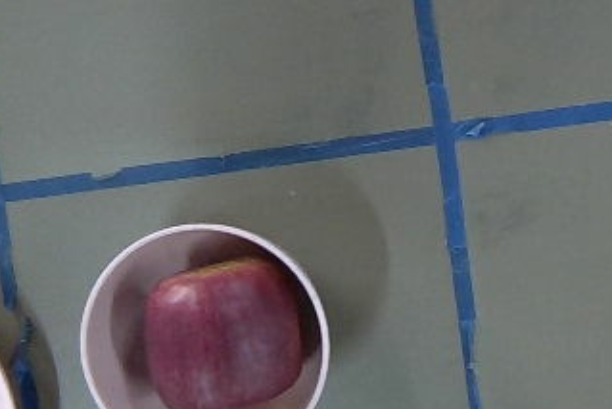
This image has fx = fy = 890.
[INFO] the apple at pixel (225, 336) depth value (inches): 16
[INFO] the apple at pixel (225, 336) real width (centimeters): 7
